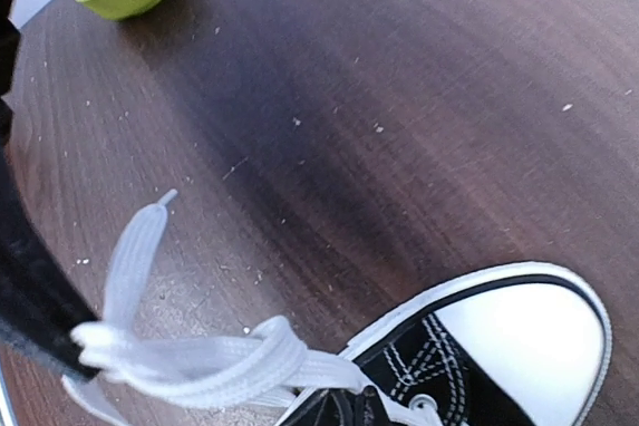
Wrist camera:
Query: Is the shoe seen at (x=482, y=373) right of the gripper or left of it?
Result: right
